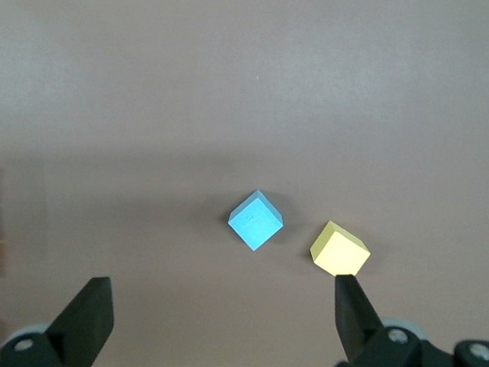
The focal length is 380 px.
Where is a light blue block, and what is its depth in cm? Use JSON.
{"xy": [254, 219], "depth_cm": 57.0}
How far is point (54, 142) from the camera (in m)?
0.63
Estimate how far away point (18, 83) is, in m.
0.63
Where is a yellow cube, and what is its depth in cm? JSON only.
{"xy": [337, 251], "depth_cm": 56.7}
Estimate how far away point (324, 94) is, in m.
0.60
